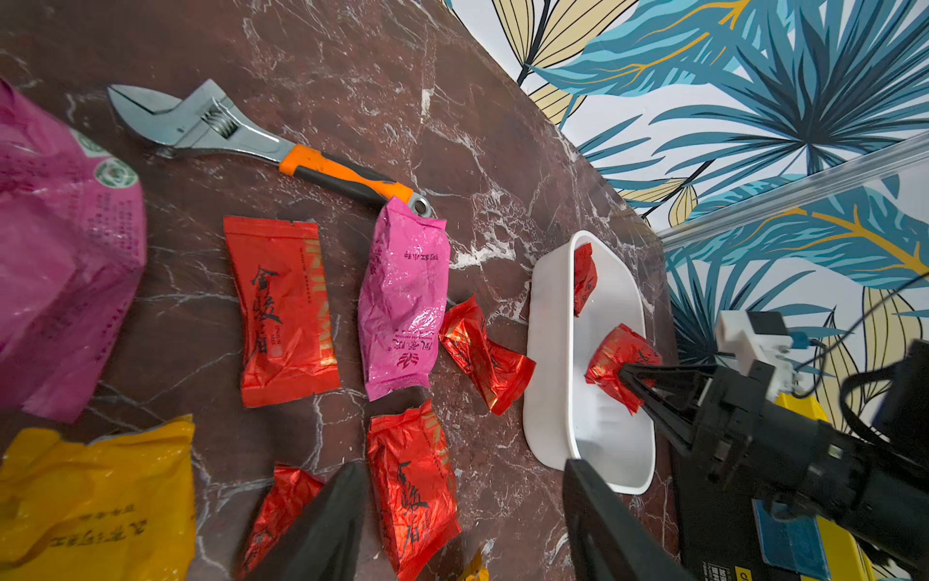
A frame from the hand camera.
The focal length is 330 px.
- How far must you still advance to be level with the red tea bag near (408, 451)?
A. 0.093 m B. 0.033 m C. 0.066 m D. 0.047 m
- A. 0.093 m
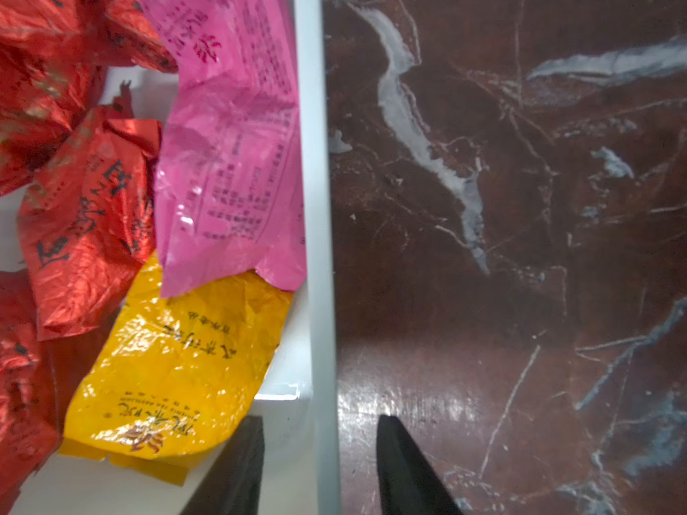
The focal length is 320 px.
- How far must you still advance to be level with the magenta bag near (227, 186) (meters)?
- 0.024 m
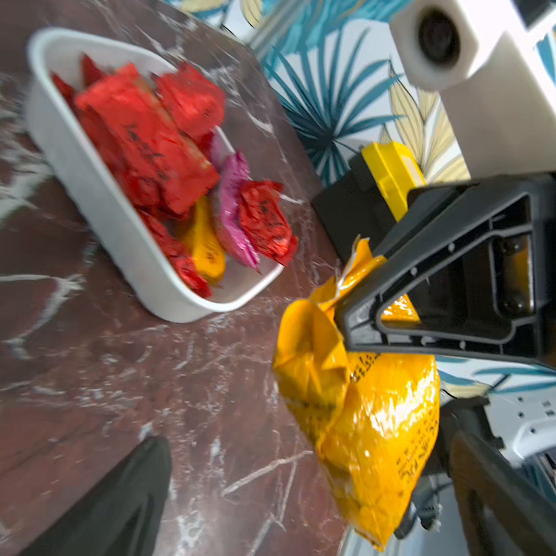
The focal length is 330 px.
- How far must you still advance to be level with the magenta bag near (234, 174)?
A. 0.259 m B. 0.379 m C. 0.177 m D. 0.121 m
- A. 0.259 m
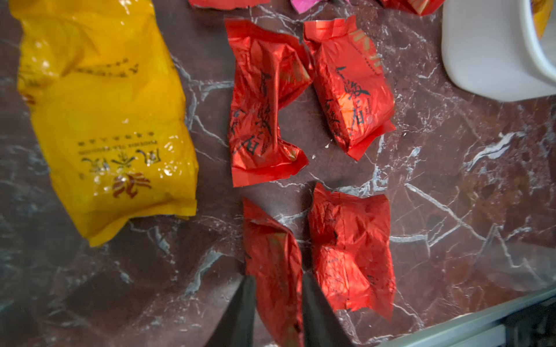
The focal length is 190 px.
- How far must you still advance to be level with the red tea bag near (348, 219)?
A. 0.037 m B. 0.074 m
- A. 0.037 m
